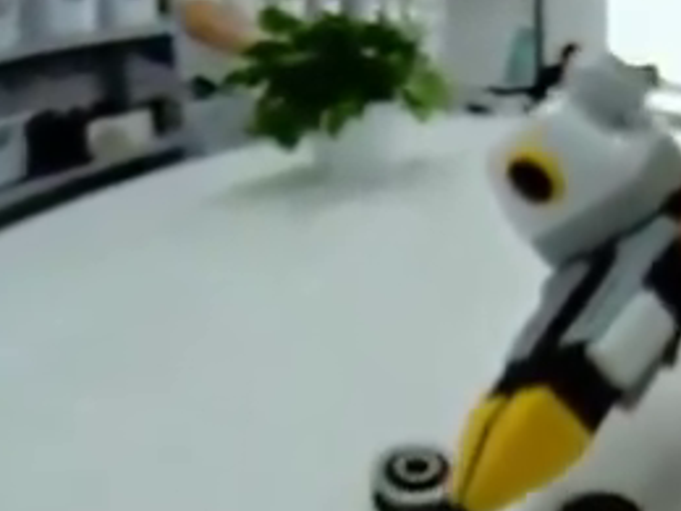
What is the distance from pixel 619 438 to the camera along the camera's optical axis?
0.853 ft

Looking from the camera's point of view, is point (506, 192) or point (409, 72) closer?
point (506, 192)

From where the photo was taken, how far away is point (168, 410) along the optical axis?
33.5 centimetres

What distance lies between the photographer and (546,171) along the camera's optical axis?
214 millimetres

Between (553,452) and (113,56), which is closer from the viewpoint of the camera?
(553,452)

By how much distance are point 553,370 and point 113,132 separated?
2498 mm

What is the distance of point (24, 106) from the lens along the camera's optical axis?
219.4 centimetres

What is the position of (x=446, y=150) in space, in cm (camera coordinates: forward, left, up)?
(112.1, -21.1, 21.9)

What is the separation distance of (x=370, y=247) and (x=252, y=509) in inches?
14.63

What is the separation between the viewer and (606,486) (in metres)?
0.229

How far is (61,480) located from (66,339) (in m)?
0.207

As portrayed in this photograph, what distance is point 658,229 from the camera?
19.0cm

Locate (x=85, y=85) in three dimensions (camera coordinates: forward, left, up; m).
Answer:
(2.409, 1.233, 0.856)

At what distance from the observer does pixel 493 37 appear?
4588 millimetres

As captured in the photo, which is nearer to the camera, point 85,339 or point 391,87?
point 85,339

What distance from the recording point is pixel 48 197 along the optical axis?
2.341m

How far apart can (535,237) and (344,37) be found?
66.6 centimetres

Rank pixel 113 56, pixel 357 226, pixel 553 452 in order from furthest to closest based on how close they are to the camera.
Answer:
pixel 113 56, pixel 357 226, pixel 553 452

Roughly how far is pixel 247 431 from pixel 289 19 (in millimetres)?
744

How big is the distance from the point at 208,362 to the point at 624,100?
1.024 ft

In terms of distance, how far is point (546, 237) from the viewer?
0.765 ft

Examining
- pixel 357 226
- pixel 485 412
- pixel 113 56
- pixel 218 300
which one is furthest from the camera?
pixel 113 56

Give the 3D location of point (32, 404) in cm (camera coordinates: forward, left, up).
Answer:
(35.6, 23.1, -9.7)
